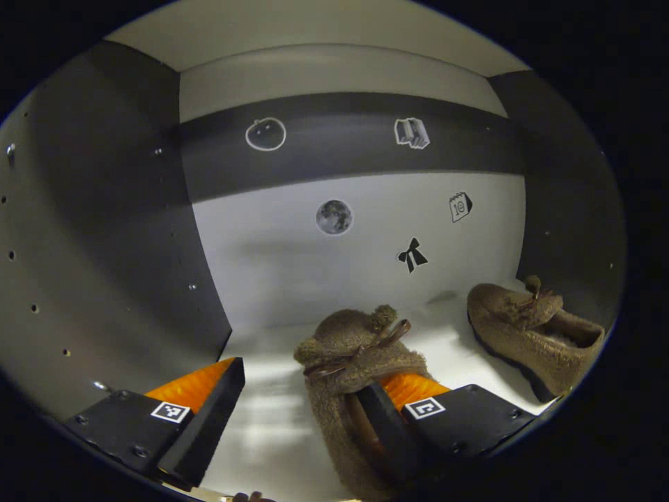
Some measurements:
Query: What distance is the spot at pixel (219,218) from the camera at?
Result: 23.0 centimetres, roughly.
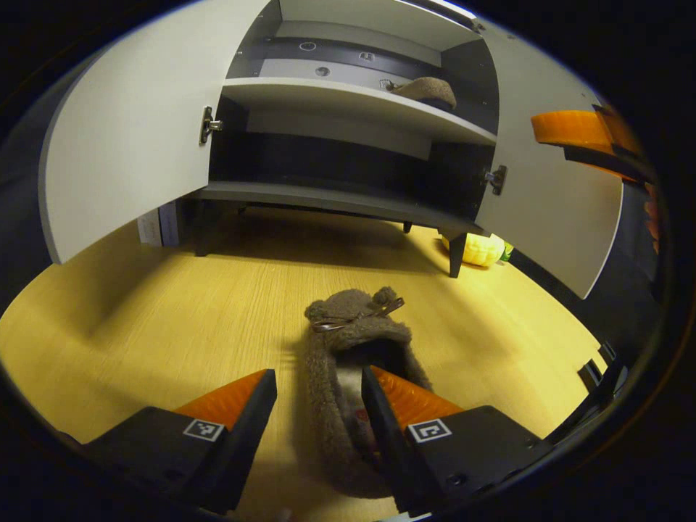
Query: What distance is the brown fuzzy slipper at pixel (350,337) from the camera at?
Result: 16.2 centimetres, roughly.
